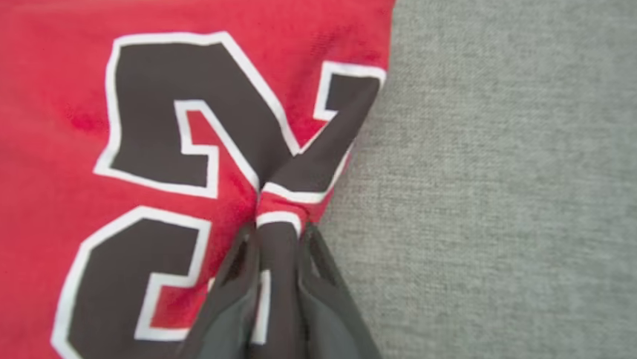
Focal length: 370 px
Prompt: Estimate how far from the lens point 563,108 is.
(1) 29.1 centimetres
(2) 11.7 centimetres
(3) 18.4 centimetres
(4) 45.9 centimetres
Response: 2

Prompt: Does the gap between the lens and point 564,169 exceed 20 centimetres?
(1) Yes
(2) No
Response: 2

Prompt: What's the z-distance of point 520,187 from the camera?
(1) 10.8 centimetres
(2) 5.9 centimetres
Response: 1

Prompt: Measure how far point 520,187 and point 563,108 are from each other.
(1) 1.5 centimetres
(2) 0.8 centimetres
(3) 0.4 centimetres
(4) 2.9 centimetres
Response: 4

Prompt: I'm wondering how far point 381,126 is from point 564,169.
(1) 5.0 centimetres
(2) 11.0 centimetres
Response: 1

